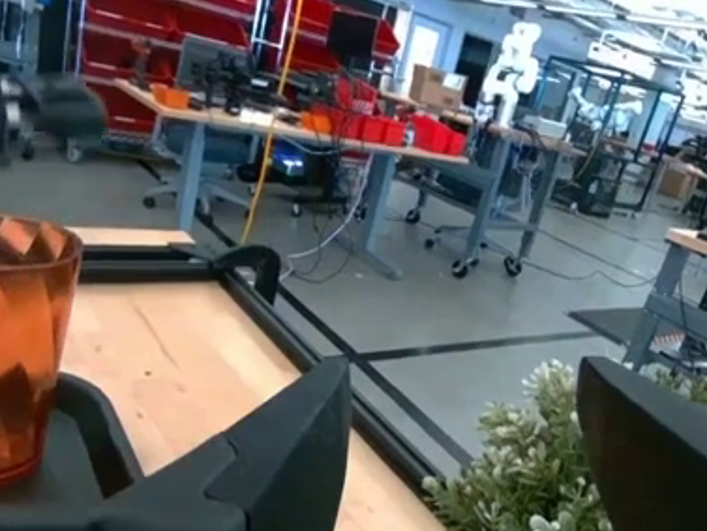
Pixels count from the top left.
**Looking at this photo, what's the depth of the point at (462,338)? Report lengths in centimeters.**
Approximately 283.6 centimeters.

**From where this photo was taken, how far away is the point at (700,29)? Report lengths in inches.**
The depth is 170.4 inches.

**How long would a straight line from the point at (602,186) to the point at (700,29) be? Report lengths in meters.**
It's about 1.341 meters.

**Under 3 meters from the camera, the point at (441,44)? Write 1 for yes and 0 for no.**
0

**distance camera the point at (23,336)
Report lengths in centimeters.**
Depth: 37.3 centimeters.

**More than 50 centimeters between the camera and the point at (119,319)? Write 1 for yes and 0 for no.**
1

